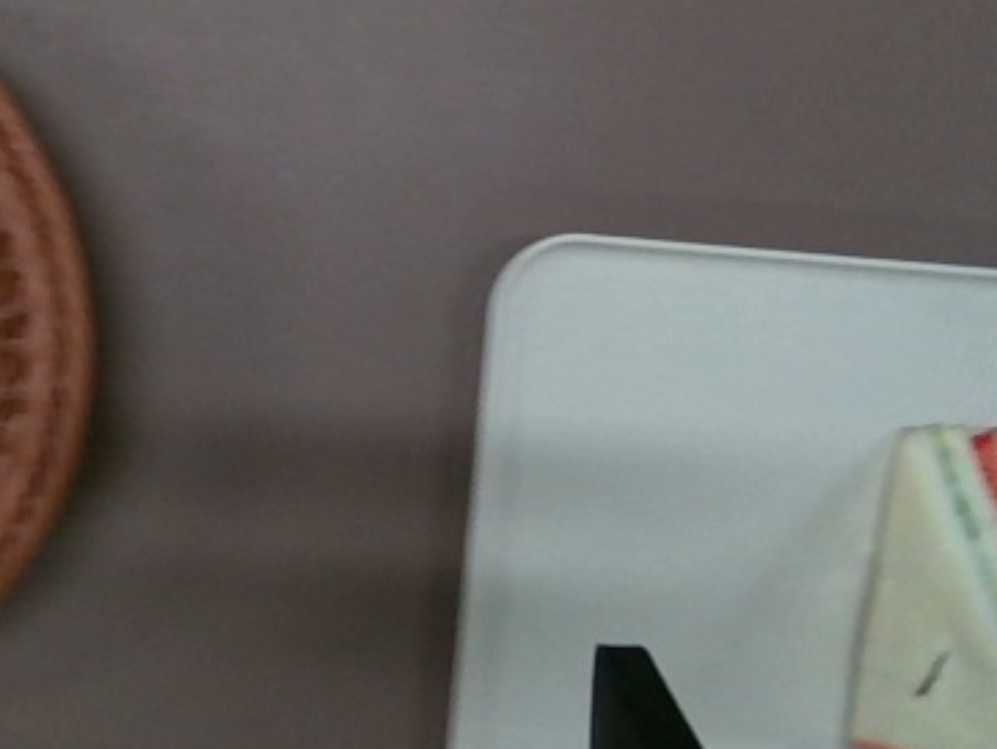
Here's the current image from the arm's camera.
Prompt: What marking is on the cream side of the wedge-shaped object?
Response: A short dark slanted line

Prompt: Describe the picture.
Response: A white tray with a wedge-shaped, sandwich-like object on it sits on a grey-brown surface, with the edge of a round reddish-brown woven-looking item at the left and a black gripper tip at the bottom.

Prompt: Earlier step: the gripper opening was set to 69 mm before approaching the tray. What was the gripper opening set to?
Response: The gripper opening was set to 69 mm.

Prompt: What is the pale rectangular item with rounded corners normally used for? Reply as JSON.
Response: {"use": "holding or serving items"}

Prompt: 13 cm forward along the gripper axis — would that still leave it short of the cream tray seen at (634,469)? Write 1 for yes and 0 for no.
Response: 1

